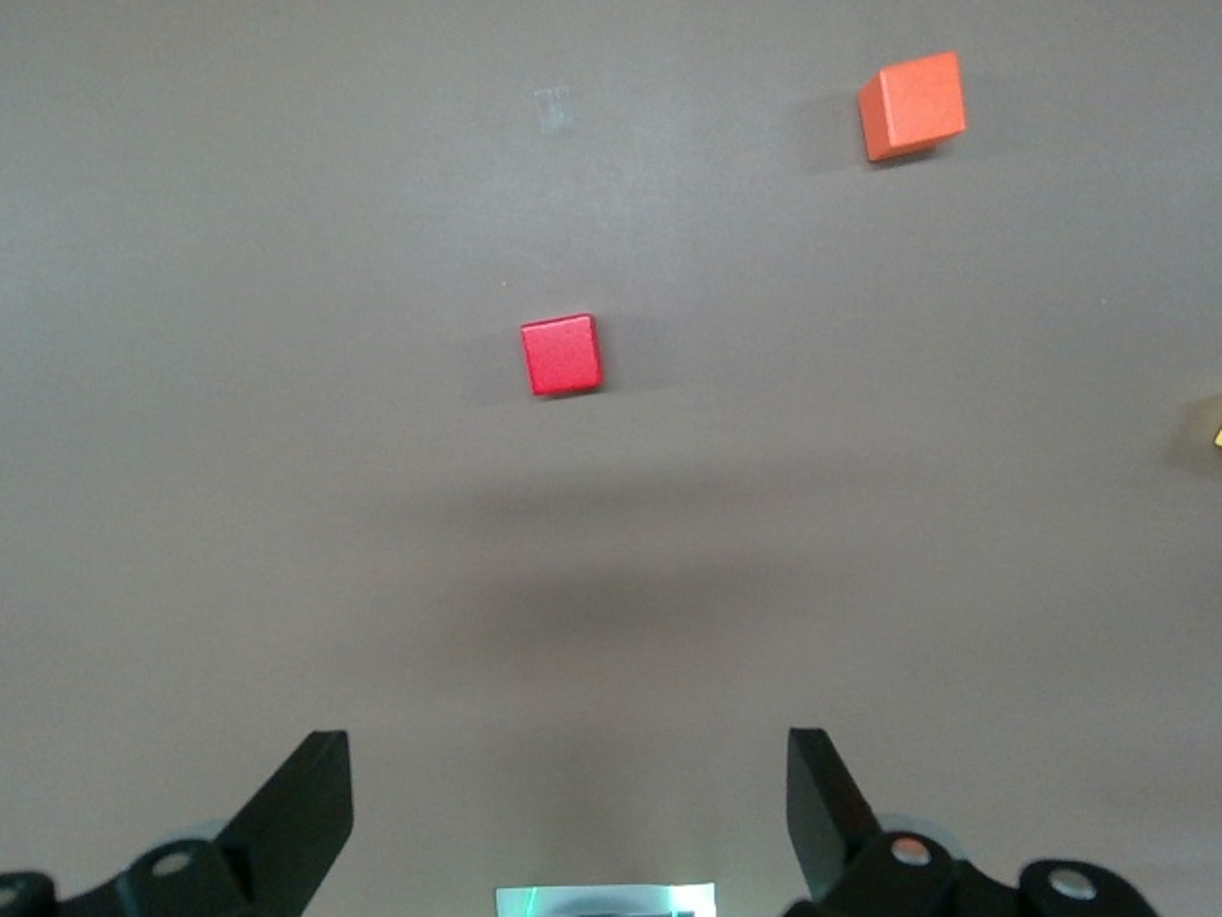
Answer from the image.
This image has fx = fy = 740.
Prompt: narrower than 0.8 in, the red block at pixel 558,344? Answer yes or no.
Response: no

